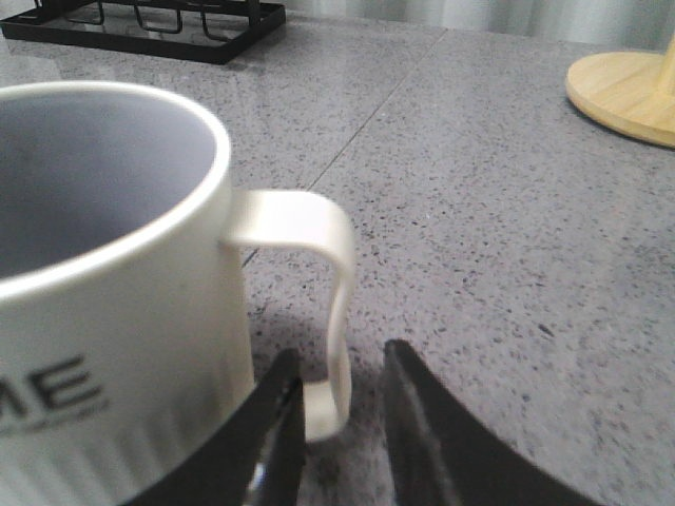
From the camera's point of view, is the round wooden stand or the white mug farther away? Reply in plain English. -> I'd go with the round wooden stand.
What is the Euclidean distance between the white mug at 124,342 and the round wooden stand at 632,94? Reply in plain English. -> approx 35.0 cm
